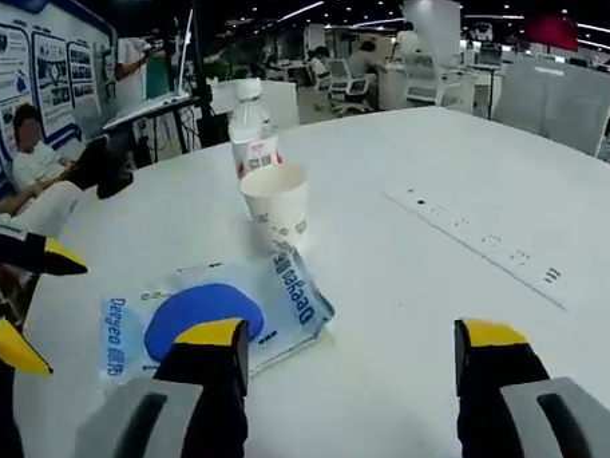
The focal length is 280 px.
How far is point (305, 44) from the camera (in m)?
5.050
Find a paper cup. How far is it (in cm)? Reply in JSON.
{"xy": [272, 181], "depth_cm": 31.0}
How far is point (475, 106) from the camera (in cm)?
338.9
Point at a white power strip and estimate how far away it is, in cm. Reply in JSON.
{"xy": [503, 248], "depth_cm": 29.5}
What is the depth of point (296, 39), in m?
5.152
